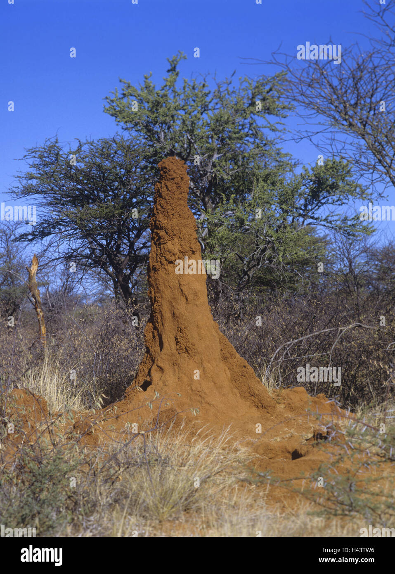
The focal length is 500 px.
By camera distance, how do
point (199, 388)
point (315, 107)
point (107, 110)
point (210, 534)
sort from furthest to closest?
point (107, 110) → point (315, 107) → point (199, 388) → point (210, 534)

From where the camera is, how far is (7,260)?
20.3 meters

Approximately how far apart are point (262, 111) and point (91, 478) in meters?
15.5

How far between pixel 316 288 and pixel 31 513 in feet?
35.1

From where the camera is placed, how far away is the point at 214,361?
560 cm

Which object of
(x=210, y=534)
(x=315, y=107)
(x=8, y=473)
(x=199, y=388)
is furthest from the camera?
(x=315, y=107)

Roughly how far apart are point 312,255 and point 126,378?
9317 mm

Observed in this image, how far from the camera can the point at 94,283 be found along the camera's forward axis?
1727 cm

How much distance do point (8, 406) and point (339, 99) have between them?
5.61 metres

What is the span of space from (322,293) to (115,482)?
30.3 feet

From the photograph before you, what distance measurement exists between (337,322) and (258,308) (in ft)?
9.75

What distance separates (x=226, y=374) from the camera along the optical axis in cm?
577

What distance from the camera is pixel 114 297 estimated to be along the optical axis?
1518 cm

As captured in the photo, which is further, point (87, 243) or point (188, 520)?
point (87, 243)

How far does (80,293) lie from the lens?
14.7m

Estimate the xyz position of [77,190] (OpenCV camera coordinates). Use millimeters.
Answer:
(-4021, -3251, 16781)

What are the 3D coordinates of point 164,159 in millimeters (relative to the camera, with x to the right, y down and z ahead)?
(-384, -1503, 5879)

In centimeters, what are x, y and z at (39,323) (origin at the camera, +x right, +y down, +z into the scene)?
(-293, 69, 930)

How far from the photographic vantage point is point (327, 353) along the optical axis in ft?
23.4

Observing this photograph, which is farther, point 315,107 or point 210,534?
point 315,107

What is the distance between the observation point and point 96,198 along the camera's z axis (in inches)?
668

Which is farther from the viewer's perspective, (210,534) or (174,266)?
(174,266)

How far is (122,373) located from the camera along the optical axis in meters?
8.05
